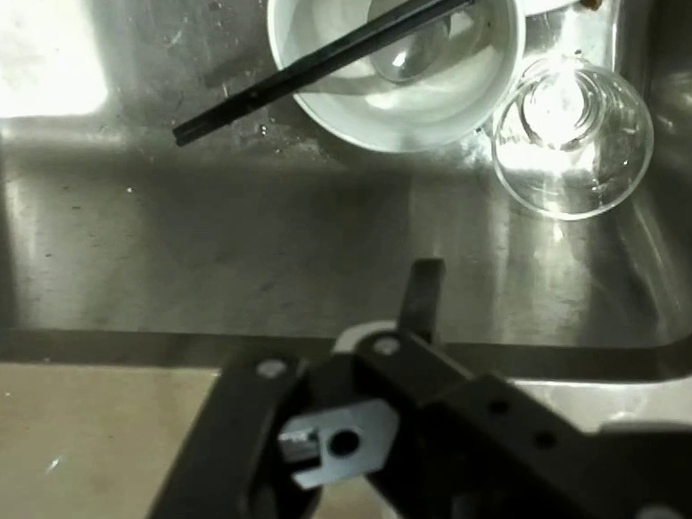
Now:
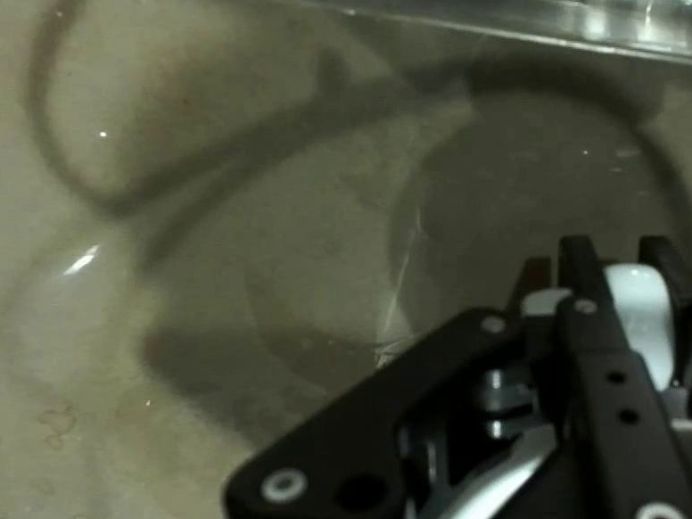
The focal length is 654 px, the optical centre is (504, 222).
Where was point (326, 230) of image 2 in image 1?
hidden
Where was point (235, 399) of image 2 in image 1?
out of view
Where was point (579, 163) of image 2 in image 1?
hidden
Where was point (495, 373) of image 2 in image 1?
on the gripper
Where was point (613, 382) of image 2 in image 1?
on the gripper
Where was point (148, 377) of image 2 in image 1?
out of view
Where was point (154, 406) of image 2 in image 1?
out of view
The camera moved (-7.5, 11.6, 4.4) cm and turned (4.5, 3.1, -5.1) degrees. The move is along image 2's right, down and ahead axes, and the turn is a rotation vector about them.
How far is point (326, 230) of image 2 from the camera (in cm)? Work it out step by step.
In image 1: hidden, so can't triangulate
Depth by eye ≈ 19.4 cm
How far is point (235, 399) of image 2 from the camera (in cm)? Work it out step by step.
In image 1: out of view, so can't triangulate
Depth by eye ≈ 21.5 cm
